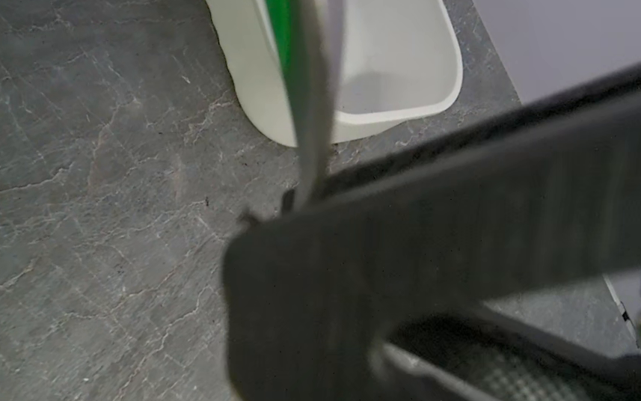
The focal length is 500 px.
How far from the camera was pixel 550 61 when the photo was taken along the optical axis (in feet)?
1.83

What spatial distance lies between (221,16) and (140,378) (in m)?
0.21

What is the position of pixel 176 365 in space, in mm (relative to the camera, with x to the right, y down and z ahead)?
(-77, 82, 257)

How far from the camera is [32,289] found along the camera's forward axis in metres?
0.23

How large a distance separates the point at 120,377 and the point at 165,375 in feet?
0.08

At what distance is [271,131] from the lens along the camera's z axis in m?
0.32

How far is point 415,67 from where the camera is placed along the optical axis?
15.63 inches

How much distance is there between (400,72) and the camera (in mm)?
407

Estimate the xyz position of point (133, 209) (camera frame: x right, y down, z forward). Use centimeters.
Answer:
(-10.4, 0.5, 26.8)

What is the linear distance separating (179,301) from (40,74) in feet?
0.45

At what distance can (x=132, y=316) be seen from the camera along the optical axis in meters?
0.25

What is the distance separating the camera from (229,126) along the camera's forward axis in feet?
1.06

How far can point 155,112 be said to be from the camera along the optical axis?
0.29 meters

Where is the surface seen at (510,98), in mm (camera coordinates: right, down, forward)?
(182, -92, 538)

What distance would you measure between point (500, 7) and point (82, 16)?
1.436 feet

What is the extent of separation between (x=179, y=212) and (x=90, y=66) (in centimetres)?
9.2

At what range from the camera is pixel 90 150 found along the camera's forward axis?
0.865 feet
